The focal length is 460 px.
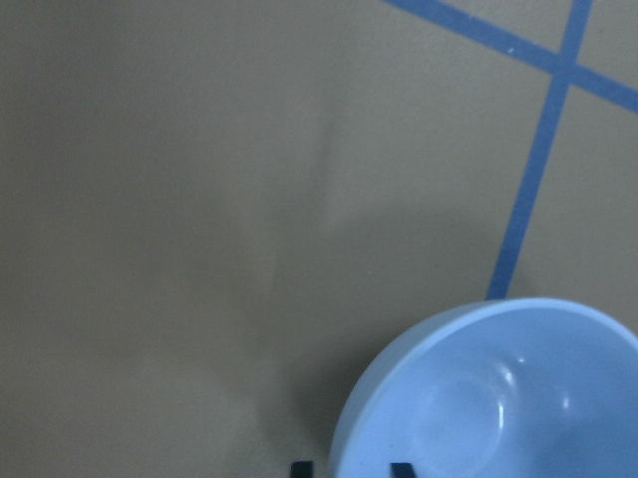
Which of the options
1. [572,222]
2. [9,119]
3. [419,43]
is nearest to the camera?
[9,119]

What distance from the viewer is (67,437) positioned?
18.0cm

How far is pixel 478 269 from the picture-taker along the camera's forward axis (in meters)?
0.211

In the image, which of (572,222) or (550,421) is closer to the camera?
(550,421)

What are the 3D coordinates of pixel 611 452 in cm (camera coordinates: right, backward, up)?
(11.9, -18.6, -8.6)

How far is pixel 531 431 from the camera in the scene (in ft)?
0.663

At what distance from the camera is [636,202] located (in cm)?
22.6

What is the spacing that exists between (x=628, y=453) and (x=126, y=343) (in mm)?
204

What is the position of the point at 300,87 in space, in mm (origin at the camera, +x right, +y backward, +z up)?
(-8, -190, 63)

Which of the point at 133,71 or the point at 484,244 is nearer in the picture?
the point at 133,71

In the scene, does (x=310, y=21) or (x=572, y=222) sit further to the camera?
(x=572, y=222)

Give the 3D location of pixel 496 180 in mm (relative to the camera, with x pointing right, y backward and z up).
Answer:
(81, -210, 27)

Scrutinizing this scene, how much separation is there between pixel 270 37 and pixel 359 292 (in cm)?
11.2

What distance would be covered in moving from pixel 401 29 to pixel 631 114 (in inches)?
4.81

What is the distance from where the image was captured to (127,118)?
178 mm

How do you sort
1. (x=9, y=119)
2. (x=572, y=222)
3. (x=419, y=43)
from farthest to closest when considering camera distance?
(x=572, y=222) → (x=419, y=43) → (x=9, y=119)

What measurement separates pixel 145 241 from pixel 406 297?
0.368 ft

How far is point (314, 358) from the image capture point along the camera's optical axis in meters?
0.198

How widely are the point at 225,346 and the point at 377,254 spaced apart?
7.5 centimetres

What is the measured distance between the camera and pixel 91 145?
6.92 inches

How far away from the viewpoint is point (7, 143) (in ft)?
0.558

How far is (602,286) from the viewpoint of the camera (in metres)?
0.225

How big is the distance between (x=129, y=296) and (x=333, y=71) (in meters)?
0.123
